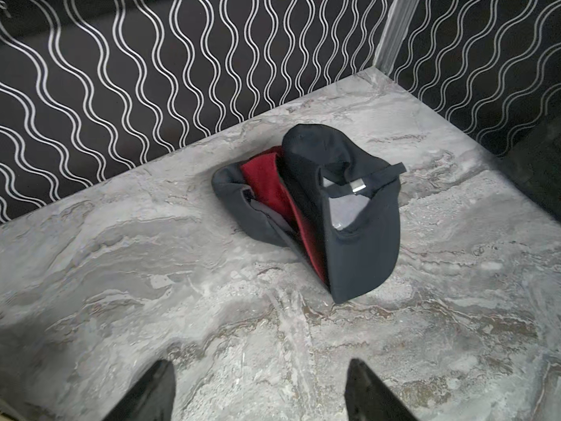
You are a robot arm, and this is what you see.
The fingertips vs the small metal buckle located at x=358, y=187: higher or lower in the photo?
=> Lower
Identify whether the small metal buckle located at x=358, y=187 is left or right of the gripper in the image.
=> Right
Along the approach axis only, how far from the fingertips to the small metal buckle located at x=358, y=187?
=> 31.7 cm
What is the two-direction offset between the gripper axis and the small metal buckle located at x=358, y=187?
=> Right 14.7 cm / down 4.6 cm
